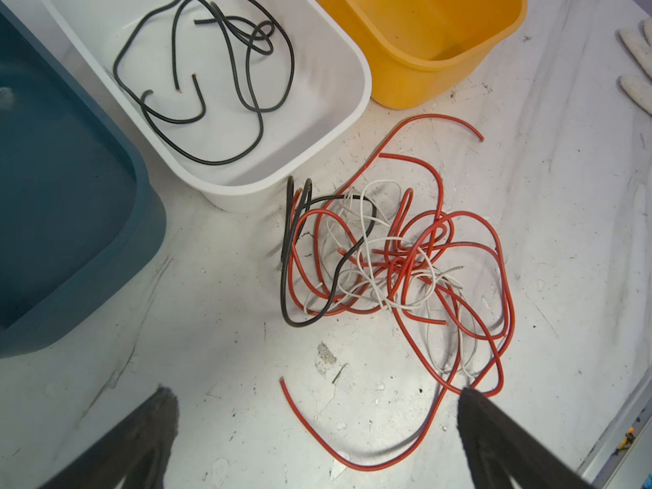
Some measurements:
Horizontally, the white bin at (331, 87) falls on this side of the gripper in the photo: right
To line the yellow bin at (425, 42) up with the gripper, the robot's other arm would have to move it in this image to the left.
